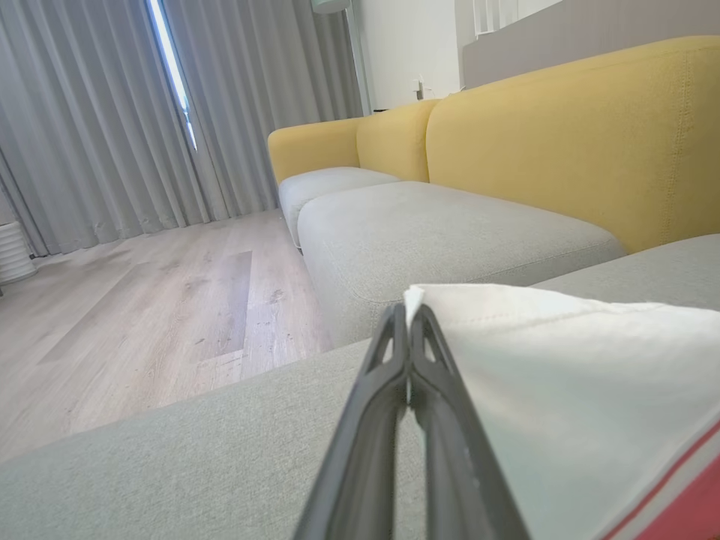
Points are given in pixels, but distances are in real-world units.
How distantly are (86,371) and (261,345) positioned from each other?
22.16 inches

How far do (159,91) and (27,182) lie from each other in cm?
122.6

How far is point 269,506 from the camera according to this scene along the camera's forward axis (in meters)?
0.218

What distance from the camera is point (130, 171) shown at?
3200mm

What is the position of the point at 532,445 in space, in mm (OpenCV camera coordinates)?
(54, 55, 106)

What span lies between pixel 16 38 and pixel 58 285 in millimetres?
1929

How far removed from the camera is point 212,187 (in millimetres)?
3359

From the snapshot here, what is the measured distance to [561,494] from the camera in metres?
0.106

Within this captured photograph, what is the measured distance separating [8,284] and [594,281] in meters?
3.256

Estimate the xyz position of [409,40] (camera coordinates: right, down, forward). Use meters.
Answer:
(0.289, -1.344, 2.148)

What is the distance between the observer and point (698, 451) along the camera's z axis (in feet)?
0.348

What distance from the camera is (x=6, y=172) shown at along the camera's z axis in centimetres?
299.2

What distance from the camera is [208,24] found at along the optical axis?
3005mm

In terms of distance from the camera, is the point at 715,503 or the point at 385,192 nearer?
the point at 715,503

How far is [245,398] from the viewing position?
34.2 cm

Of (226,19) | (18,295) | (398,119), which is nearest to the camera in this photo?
(398,119)

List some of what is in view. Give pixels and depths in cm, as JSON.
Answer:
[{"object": "sleeve", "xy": [586, 375], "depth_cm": 10.5}]

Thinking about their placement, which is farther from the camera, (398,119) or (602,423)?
(398,119)
